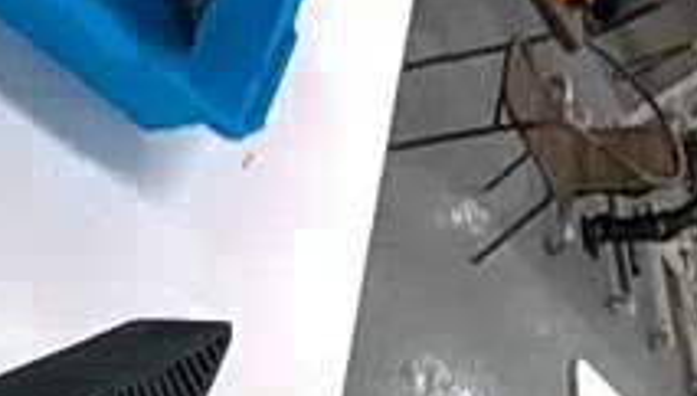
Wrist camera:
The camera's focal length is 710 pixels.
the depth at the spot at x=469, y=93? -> The depth is 2.85 m.
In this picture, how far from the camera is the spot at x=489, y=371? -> Around 2.27 m.
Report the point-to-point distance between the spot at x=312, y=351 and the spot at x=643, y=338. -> Best guess: 3.43 m.
